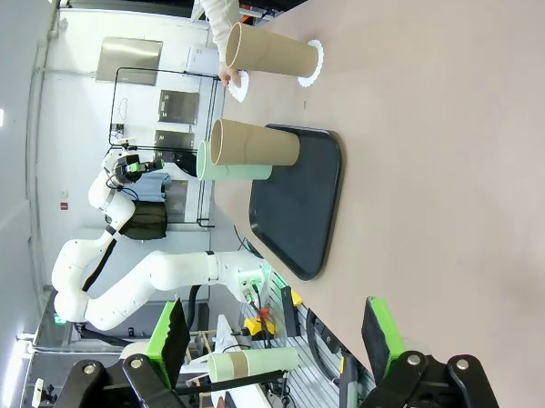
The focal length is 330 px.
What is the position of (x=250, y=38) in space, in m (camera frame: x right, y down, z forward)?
(-0.036, -0.279, 0.506)

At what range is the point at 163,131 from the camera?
408.3cm

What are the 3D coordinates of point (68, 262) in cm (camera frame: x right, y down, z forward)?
(-66.9, 18.5, 92.7)

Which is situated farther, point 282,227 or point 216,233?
point 216,233

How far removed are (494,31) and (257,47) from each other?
0.377 meters

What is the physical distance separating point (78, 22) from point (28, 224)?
2687 millimetres

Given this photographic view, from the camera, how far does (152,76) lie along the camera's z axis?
3843 mm

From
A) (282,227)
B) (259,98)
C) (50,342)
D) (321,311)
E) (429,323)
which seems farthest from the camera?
(50,342)

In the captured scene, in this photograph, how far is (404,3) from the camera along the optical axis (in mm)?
368

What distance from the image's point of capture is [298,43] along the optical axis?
0.563 metres

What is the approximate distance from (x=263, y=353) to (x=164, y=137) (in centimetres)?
377.5

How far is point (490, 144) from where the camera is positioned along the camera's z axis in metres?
0.274

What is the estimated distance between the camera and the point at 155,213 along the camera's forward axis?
159.58 inches

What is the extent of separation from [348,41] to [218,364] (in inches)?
31.21

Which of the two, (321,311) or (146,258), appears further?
(146,258)

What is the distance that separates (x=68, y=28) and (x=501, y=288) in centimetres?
473.9

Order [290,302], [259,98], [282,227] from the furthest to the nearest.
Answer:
[290,302] → [259,98] → [282,227]

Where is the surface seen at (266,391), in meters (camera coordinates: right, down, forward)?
(-0.020, 0.628, 0.984)

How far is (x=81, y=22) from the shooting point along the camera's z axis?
3.280 m

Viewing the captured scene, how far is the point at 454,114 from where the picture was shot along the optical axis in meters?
0.314

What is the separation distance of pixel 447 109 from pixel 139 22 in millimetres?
4404

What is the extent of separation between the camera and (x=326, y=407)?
730 millimetres

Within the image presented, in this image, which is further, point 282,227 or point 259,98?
point 259,98
